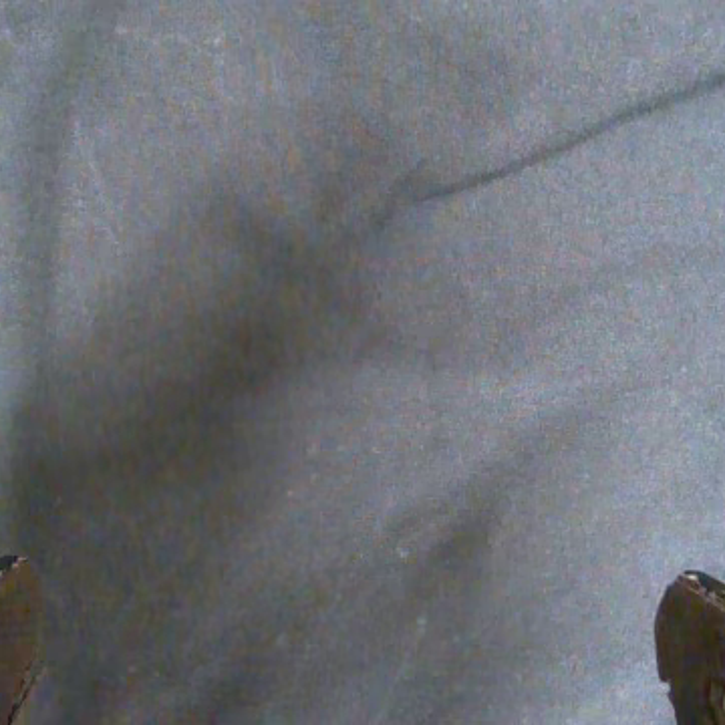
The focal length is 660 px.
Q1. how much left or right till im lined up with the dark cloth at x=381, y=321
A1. Right 0.007 metres.

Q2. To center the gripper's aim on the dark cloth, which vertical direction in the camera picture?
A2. Up.

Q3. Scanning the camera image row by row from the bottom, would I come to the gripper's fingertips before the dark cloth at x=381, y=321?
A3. Yes.

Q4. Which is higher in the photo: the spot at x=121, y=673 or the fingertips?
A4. The fingertips.

